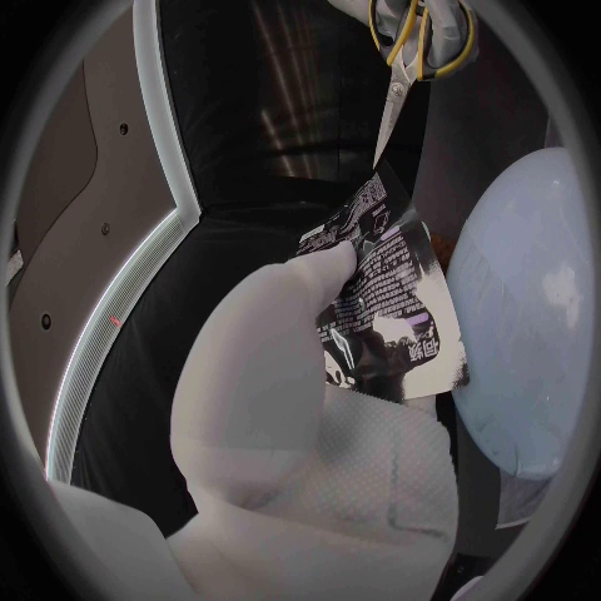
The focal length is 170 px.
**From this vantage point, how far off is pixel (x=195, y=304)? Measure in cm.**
The camera is 89.7cm from pixel (x=195, y=304).

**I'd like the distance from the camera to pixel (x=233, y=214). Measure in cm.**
The camera is 127.2cm from pixel (x=233, y=214).

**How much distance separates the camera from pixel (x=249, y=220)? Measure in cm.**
It's roughly 120.8cm from the lens.

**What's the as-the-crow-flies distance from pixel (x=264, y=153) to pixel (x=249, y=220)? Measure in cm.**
Roughly 42.0cm.

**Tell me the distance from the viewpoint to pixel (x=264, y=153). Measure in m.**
0.998m.

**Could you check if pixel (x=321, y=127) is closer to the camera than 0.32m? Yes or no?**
no

